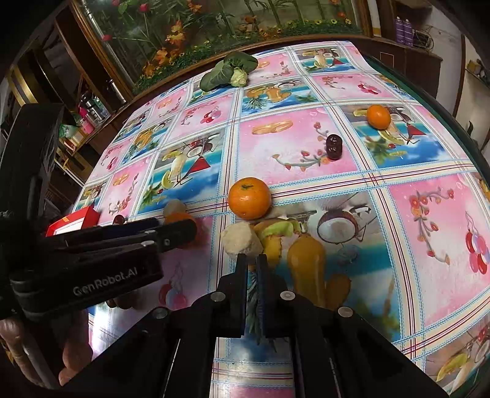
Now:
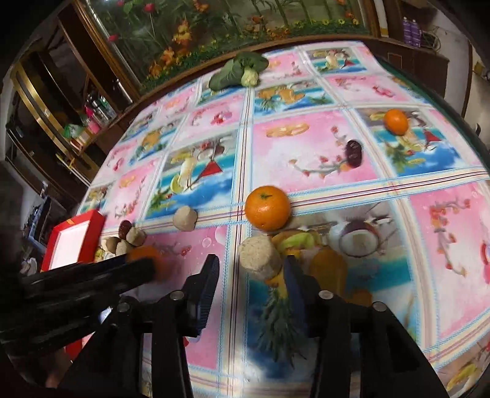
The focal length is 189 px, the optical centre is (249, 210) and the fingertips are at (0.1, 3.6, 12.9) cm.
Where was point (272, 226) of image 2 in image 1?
[253, 215]
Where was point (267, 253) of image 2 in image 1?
[248, 240]
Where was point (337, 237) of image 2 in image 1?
[316, 225]
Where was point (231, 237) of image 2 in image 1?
[216, 226]
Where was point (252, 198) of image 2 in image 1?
[235, 189]
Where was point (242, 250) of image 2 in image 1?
[224, 237]
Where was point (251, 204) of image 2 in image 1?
[233, 195]
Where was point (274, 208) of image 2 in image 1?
[255, 198]
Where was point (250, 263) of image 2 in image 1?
[231, 249]
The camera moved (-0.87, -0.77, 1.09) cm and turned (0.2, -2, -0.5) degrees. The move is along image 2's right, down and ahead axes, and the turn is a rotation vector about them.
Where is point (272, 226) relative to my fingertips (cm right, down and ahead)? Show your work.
Same point in image 1: (253, 215)
Lens distortion: small
Without the rotation = (253, 215) rotated by (-0.2, 2, 0.5) degrees = (260, 216)
Shift in x = 260 - 272 = -12 px
Pixels from centre = 260 - 249 = 11 px
Depth = (focal length * move right - pixels from centre * move ahead) / shift = (189 * (-0.87) - 11 * 1.09) / (-12) = (-164.43 - 11.99) / (-12) = -176.42 / (-12) = 14.7 cm
Right of the camera = (x - centre x) * depth / focal length = (272 - 249) * 14.7 / 189 = 1.8 cm
Down from the camera = (y - centre y) * depth / focal length = (226 - 210) * 14.7 / 189 = 1.2 cm
From the fingertips = (right, down, depth) - fingertips = (1.8, 1.2, 14.7) - (0.1, 3.6, 12.9) = (1.7, -2.4, 1.8) cm
If I closed now, would that point be between the fingertips? no
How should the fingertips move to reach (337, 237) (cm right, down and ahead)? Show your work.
Same point in image 1: (316, 225)
Lens distortion: too large to triangulate
Depth by eye: about 13.1 cm
Right of the camera: about 6.7 cm
Down from the camera: about 2.1 cm
From the fingertips = (right, down, depth) - fingertips = (6.7, 2.1, 13.1) - (0.1, 3.6, 12.9) = (6.6, -1.5, 0.2) cm
If I closed now, would that point be between the fingertips? no
